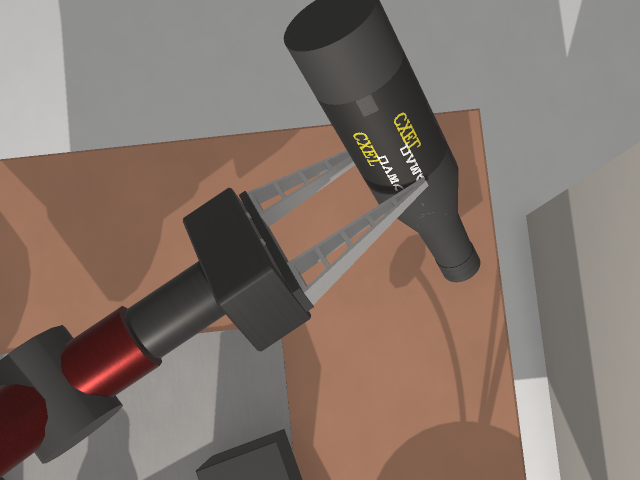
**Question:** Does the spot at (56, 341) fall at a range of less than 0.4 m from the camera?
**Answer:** No

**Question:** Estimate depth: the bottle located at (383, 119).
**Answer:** Roughly 0.481 m

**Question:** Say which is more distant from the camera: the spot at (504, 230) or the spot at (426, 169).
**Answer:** The spot at (504, 230)

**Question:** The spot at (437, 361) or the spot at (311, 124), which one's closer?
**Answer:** The spot at (437, 361)

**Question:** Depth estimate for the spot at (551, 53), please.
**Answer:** Roughly 1.525 m

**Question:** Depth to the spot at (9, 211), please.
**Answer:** Roughly 0.658 m

